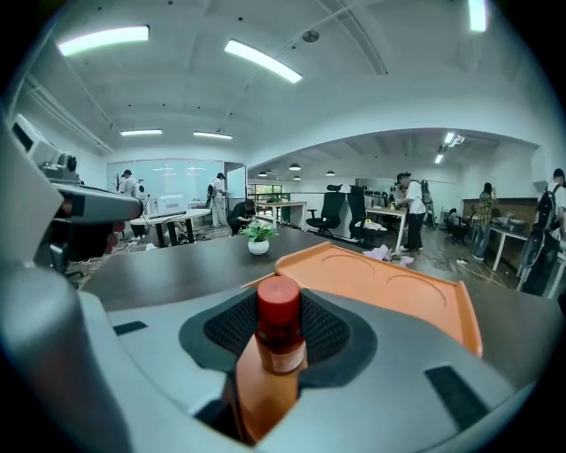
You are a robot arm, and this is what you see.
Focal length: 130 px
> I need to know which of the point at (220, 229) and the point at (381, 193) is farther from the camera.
I think the point at (381, 193).
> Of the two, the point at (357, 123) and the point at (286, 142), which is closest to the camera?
The point at (357, 123), it seems.
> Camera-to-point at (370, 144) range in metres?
Maybe 3.39m.
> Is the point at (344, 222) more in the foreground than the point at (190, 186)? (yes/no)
yes
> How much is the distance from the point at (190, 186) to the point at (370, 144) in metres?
That's roughly 6.30m.
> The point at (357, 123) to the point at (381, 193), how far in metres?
About 3.92m.
